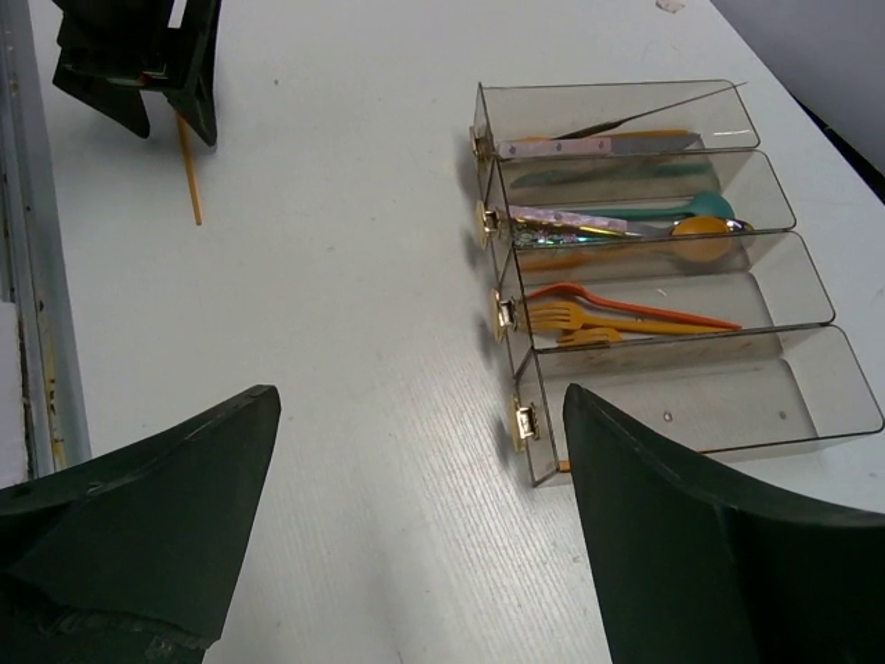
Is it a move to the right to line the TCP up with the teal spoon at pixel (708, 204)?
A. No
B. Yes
B
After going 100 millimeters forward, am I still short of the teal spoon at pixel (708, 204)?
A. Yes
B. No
A
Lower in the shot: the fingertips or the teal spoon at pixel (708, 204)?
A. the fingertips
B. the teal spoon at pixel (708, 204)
A
